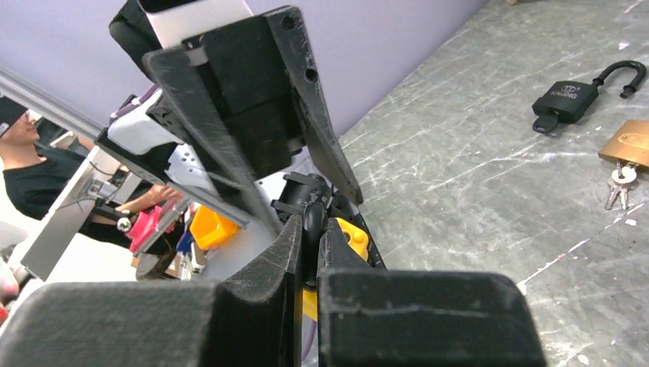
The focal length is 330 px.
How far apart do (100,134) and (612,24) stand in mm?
744

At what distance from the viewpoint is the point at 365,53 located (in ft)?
2.338

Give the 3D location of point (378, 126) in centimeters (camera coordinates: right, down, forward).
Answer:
(10.2, -11.8, 70.8)

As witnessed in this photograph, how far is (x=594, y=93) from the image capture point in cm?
40.4

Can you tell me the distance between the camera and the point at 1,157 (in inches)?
48.50

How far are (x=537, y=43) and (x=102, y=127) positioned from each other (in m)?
0.818

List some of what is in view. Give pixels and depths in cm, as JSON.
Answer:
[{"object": "black padlock", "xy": [570, 95], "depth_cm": 41.4}]

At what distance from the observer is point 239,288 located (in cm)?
6.9

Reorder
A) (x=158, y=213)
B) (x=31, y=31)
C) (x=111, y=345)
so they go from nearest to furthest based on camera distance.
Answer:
(x=111, y=345), (x=31, y=31), (x=158, y=213)

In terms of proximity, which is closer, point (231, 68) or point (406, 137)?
point (231, 68)

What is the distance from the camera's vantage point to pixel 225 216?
829 millimetres

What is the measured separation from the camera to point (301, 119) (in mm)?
209

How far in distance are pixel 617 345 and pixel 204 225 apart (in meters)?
0.840

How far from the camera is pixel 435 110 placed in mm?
613

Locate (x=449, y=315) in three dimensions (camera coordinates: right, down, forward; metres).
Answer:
(0.011, 0.012, 0.031)

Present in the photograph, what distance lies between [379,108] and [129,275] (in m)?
2.814

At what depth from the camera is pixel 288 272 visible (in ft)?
0.270

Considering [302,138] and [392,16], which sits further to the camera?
[392,16]
